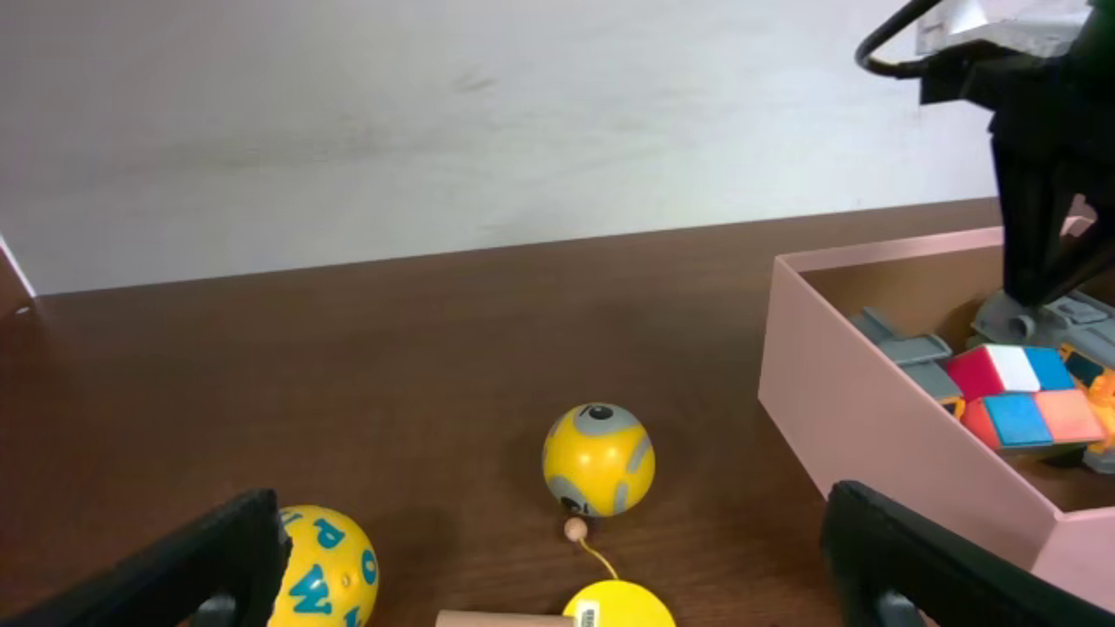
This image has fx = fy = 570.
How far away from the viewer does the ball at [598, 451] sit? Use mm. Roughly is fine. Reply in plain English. In camera coordinates, the ball at [598, 451] has a depth of 270 mm.
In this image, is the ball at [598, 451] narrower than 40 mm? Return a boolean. false
